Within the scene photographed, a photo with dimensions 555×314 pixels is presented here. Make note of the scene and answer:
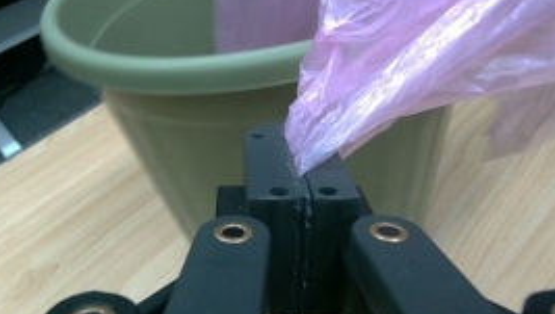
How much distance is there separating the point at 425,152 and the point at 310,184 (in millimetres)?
142

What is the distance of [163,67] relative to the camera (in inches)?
5.66

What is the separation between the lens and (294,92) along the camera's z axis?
15.4 cm

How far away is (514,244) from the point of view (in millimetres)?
306

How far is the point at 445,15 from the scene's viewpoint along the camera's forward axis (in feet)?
0.362

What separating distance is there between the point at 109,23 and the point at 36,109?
1.819 m

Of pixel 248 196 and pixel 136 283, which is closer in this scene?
pixel 248 196

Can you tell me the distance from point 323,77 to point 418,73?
0.021 metres

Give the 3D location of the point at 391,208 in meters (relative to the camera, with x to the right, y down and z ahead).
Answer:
(0.057, 0.026, 0.230)

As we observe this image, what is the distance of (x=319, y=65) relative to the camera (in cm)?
10.6

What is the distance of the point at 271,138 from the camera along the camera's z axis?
0.376 ft

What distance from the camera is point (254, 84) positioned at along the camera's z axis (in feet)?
0.457

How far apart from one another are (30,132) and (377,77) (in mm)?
1886

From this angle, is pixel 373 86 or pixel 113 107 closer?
pixel 373 86

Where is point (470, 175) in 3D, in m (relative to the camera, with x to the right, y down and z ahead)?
(0.148, 0.014, 0.358)

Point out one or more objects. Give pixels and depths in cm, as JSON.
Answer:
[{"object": "bucket", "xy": [163, 42], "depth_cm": 29.7}, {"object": "pink bag", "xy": [454, 21], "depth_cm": 10.8}]

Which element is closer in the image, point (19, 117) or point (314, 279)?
point (314, 279)

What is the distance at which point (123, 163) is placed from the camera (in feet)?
1.412
